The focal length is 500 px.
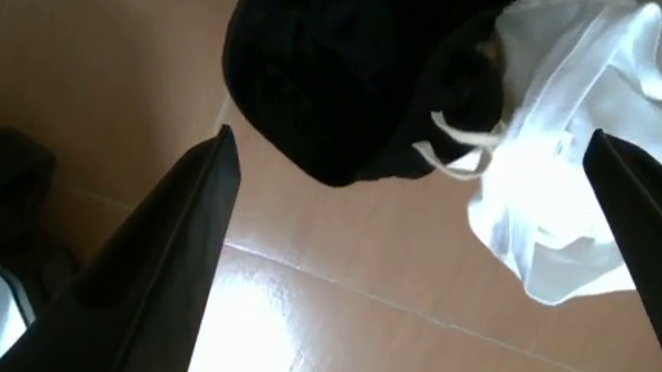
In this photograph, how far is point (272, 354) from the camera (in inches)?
28.73

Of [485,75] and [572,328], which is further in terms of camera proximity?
[572,328]

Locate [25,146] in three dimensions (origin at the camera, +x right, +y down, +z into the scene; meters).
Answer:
(-0.338, -0.045, 0.580)

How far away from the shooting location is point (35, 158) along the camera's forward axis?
0.578m

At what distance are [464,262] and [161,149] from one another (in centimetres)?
43.9

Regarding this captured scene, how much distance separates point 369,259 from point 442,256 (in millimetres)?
104

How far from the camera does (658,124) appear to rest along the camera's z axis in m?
0.302

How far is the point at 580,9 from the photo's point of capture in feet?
1.067

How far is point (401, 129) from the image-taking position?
0.962 ft

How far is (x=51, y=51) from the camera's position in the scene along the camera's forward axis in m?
0.628

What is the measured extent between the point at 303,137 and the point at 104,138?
1.322 feet

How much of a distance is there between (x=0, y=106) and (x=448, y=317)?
65.3 centimetres

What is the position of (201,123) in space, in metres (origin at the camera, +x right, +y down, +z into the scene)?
(-0.164, -0.080, 0.650)

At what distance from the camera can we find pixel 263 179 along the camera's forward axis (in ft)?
2.192

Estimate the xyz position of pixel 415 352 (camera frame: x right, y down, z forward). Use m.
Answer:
(0.126, 0.247, 0.731)

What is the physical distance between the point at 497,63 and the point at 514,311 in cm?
50.4

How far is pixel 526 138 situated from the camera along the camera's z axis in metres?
0.300

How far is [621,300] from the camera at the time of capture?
2.360 feet

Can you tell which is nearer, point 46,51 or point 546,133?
point 546,133

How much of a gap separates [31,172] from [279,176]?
277 millimetres
